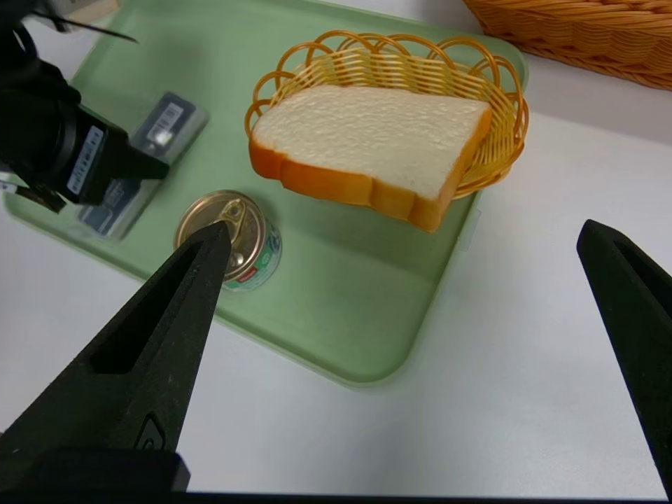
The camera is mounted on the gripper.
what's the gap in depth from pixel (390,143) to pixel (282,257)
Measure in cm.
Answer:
by 8 centimeters
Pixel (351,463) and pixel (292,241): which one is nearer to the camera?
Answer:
Looks like pixel (351,463).
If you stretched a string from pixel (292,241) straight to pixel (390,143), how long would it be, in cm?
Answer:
~11 centimeters
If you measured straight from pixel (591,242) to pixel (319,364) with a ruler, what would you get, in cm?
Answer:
Close to 22 centimeters.
